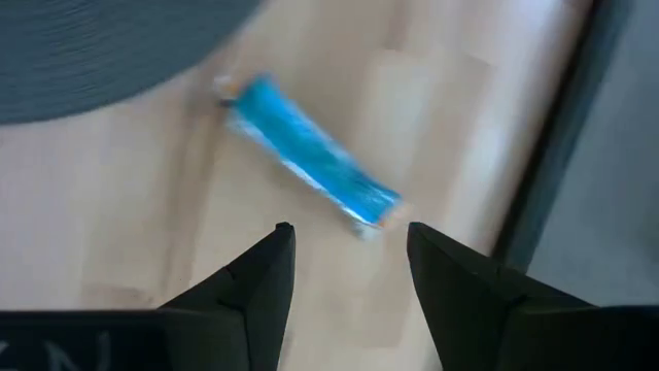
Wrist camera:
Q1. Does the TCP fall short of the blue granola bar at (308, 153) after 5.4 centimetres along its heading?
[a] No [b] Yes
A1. b

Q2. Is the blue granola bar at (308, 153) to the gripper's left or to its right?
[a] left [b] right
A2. a

